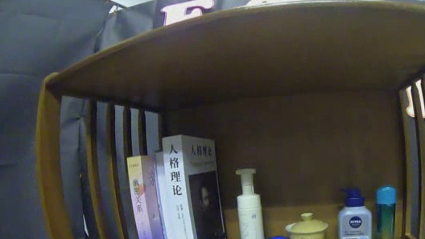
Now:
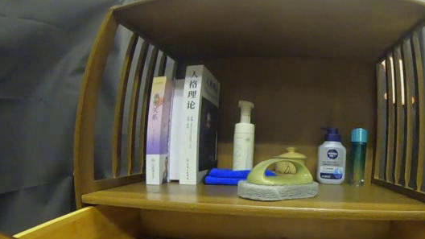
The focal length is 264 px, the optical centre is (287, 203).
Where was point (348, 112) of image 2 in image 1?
[370, 160]
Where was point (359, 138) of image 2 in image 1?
[386, 198]
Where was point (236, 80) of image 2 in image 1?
[233, 132]
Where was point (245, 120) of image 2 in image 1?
[247, 191]
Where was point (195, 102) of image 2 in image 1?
[182, 186]
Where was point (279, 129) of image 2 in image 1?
[290, 191]
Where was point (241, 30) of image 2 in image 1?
[222, 77]
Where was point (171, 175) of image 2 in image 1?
out of view
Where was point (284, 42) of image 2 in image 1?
[281, 81]
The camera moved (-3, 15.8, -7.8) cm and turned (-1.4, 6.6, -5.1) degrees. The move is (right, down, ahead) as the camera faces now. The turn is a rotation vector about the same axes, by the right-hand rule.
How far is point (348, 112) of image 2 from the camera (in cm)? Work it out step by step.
Match in image 1: (370, 160)
Lens distortion: too large to triangulate
Depth ≈ 61.9 cm
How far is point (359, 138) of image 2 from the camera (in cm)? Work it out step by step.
Match in image 1: (386, 198)
Lens distortion: too large to triangulate
Depth ≈ 54.4 cm
